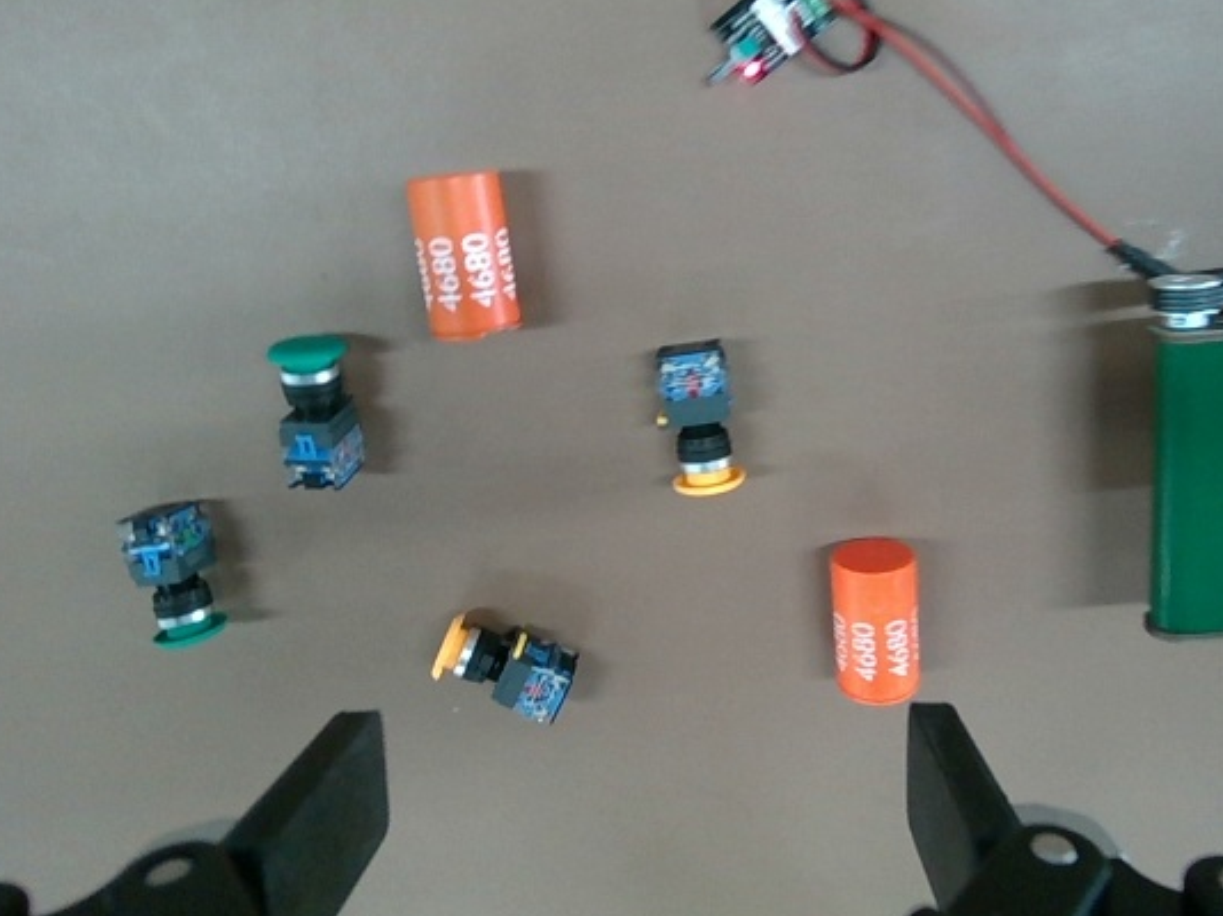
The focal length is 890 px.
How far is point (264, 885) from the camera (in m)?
0.111
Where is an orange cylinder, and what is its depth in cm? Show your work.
Pixel: (459, 216)
Edges: (451, 175), (477, 338)
Span in the image = √((477 - 451)² + (338 - 175)²) = 165 px
Actual span ≈ 7.9 cm
Distance = focal length × actual span / span in the image = 890 × 7.9 / 165 = 42.6 cm
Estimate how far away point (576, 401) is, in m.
0.491
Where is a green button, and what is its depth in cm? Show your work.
Pixel: (317, 353)
Edges: (269, 354), (342, 354)
Span in the image = 342 - 269 = 73 px
Actual span ≈ 3.7 cm
Distance = focal length × actual span / span in the image = 890 × 3.7 / 73 = 45.1 cm
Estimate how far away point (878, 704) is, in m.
0.485
